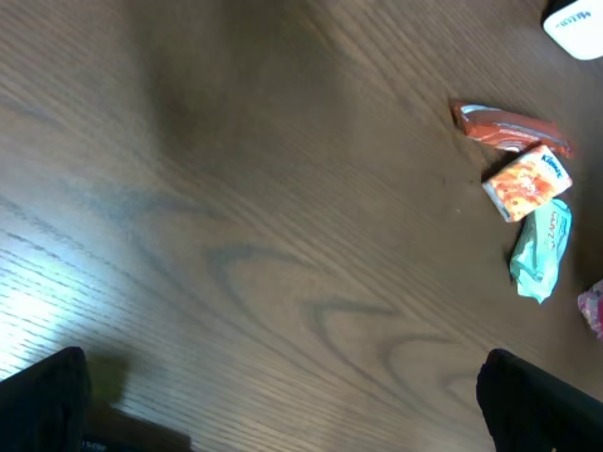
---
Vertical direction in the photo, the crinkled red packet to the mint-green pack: down.
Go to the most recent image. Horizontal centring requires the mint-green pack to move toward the left.
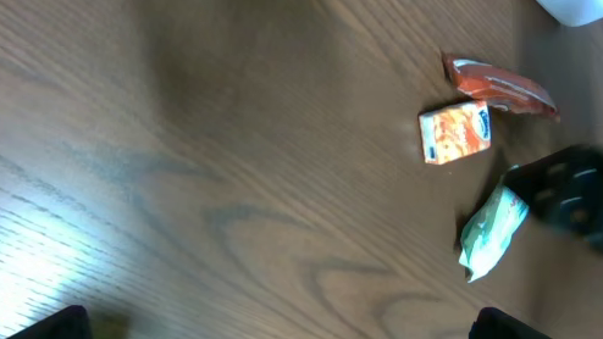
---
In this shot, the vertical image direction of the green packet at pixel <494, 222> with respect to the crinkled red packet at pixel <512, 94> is down.
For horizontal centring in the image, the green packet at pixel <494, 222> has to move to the left.
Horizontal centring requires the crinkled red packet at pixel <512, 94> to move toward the left.
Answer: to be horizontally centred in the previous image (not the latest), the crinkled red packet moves left.
